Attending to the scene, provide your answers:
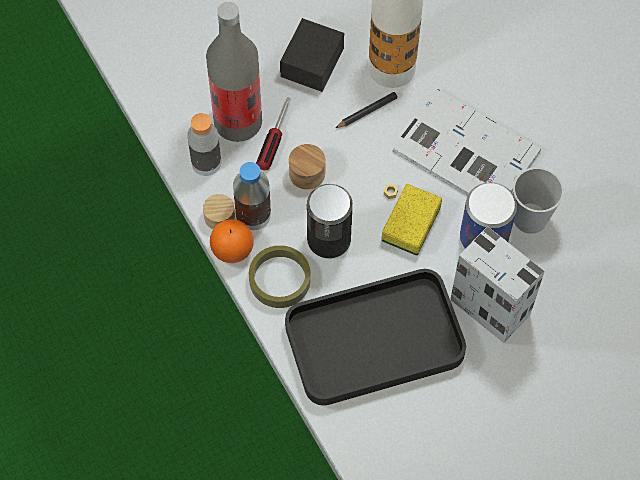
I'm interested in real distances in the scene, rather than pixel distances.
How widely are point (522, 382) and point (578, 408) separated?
8.7 cm

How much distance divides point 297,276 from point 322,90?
1.054 ft

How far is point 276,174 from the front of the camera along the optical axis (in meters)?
2.334

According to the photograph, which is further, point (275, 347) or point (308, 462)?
point (308, 462)

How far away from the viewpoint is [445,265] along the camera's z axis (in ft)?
7.440

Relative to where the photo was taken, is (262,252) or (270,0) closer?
(262,252)

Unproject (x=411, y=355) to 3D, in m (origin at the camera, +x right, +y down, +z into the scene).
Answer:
(0.133, 0.167, 2.202)

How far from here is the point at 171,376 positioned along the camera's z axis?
301.3 centimetres

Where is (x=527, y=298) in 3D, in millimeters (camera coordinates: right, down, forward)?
(290, 82, 2126)

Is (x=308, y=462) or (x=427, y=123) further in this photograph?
(x=308, y=462)

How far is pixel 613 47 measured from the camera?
7.993 feet

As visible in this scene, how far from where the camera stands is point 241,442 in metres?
2.954

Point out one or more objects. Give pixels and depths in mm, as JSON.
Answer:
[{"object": "cup", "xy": [536, 198], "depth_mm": 2295}, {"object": "cylinder", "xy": [307, 166], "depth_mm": 2291}]

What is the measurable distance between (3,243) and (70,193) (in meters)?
0.175

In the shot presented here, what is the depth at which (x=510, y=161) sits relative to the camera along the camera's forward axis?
2333 millimetres

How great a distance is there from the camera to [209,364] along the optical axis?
3.025 metres

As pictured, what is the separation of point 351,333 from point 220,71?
1.393ft

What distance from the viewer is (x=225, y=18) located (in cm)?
209.9
